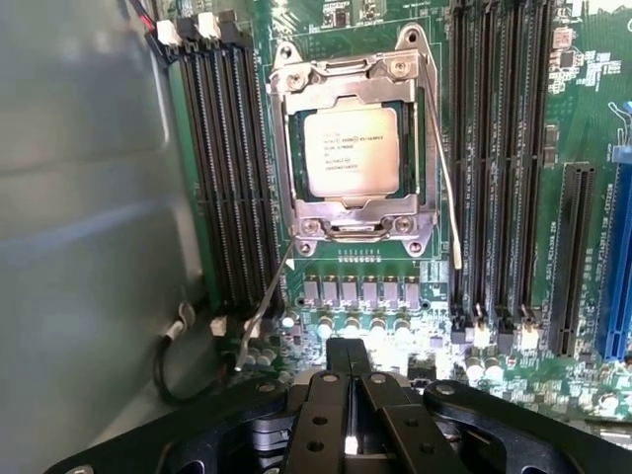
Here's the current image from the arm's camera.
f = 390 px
What's the camera's distance to the cpu located at (352, 148) in inches? Leave out the unit.
7.0
Q: distance between the green motherboard located at (584, 79) and the case wall located at (90, 247) in inches? Leave out the unit.
8.3
How far is pixel (98, 93) from me, looking through this camera in inches? Leave out the unit.
6.1
How far is the case wall located at (90, 247) from me, looking through this camera in inches? Leave out the unit.
6.1
How far into the scene is the green motherboard located at (584, 79), counting from the camera in inches? Leave out the unit.
6.2
How far into the scene is pixel (23, 208), counting from the camera in inches? Leave out the unit.
4.9
What's the straight distance from the cpu located at (352, 148) over to pixel (275, 319) in inches? Leave out the unit.
3.8
What distance separates pixel (275, 319) from the camera in inches? Leave out the unit.
8.2
